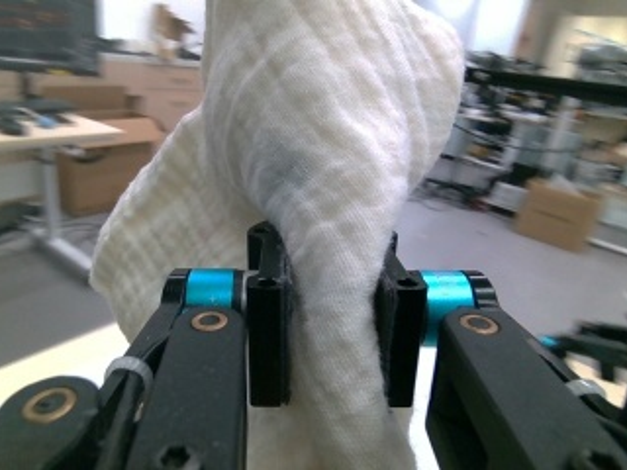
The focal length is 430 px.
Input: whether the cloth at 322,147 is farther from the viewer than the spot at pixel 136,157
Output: No
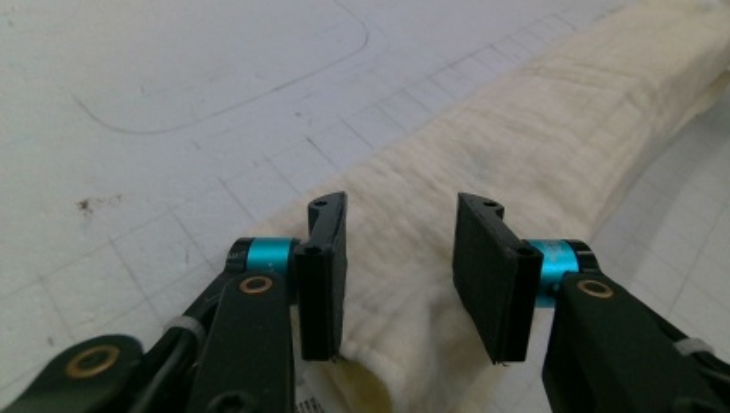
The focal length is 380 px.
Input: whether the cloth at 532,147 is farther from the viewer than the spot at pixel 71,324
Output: Yes
